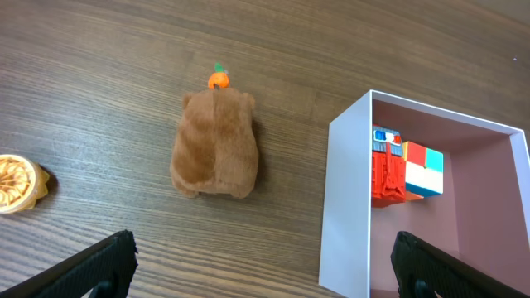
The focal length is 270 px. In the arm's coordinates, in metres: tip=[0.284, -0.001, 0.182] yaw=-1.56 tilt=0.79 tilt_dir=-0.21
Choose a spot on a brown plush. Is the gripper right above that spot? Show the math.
Brown plush: at (214, 160)
Where the gripper would land: (223, 238)
Offset right in the image ≈ -0.016 m
Offset up in the image ≈ 0.061 m
Image right, in the arm's axes = (cos(yaw), sin(yaw)) = (cos(-1.56), sin(-1.56)) = (0.011, -1.000)
Image up, in the arm's axes = (-sin(yaw), cos(yaw)) = (1.000, 0.011)
Move = offset right × image right + offset up × image up = -0.016 × (0.011, -1.000) + 0.061 × (1.000, 0.011) = (0.061, 0.017) m
New position = tip + move = (0.284, -0.001) + (0.061, 0.017) = (0.345, 0.016) m
Length of the move = √(0.061² + 0.017²) = 0.063 m
Lined up (within 0.02 m)? 0.063 ≥ 0.02, so no
